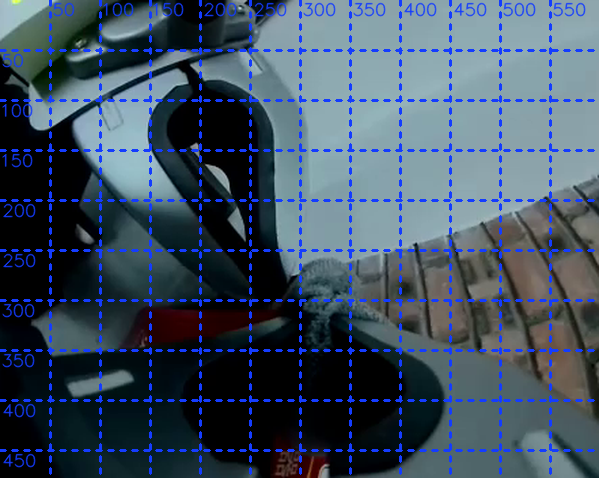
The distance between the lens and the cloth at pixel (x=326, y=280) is 10.2 centimeters.
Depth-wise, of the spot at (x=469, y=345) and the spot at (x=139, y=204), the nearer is the spot at (x=139, y=204).
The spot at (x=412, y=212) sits 33.0 centimeters from the camera.
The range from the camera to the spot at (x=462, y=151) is 25.3 centimeters.
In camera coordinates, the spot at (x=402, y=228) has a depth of 35.0 centimeters.
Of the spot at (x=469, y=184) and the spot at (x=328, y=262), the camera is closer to the spot at (x=328, y=262).
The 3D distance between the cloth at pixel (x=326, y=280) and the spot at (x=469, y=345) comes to 23.5 centimeters.
